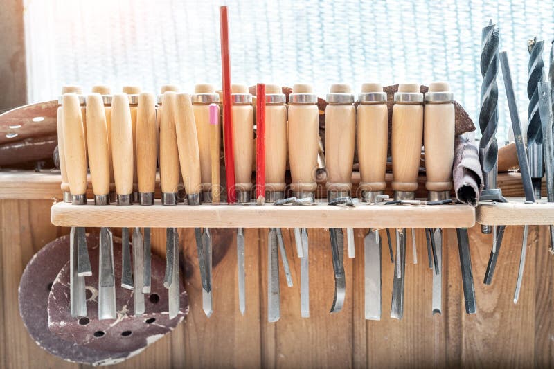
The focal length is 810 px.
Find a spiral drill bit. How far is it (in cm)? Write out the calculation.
Location: (489, 109)
Edge pixels: (487, 232), (489, 22)
Apparent span = √((489 - 487)² + (232 - 22)²) = 210 px
Real span ≈ 22.9 cm
Depth = focal length × real span / apparent span = 810 × 22.9 / 210 = 88.3 cm
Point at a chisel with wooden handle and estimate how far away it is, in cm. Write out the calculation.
Location: (405, 172)
Edge pixels: (397, 318), (409, 85)
Apparent span = √((409 - 397)² + (318 - 85)²) = 233 px
Real span ≈ 25.9 cm
Depth = focal length × real span / apparent span = 810 × 25.9 / 233 = 90.0 cm
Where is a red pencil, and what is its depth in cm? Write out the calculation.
Location: (226, 106)
Edge pixels: (222, 6), (230, 203)
Apparent span = √((230 - 222)² + (203 - 6)²) = 197 px
Real span ≈ 21.7 cm
Depth = focal length × real span / apparent span = 810 × 21.7 / 197 = 89.2 cm
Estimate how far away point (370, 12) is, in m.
1.053
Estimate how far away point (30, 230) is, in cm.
105.0
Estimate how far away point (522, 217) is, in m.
0.865
